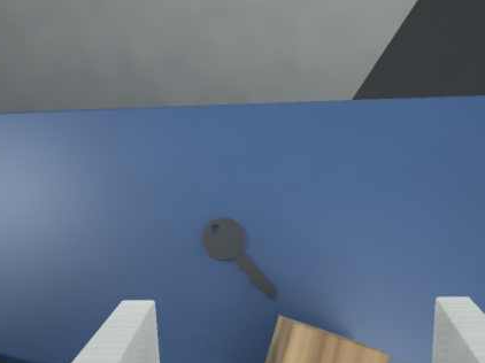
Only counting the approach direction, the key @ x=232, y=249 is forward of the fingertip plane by 7.5 centimetres.
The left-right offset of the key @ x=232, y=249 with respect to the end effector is 2.7 centimetres left.
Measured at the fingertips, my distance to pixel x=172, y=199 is 10.4 centimetres.
